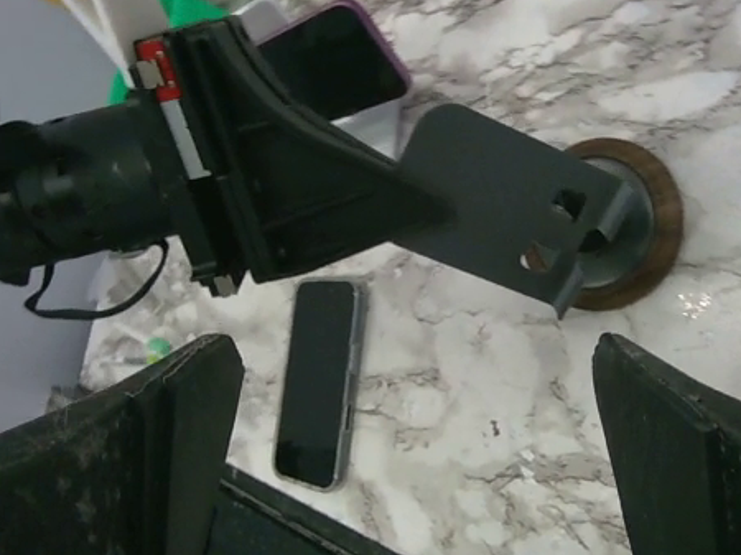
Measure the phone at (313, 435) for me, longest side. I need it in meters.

approximately 0.147 metres

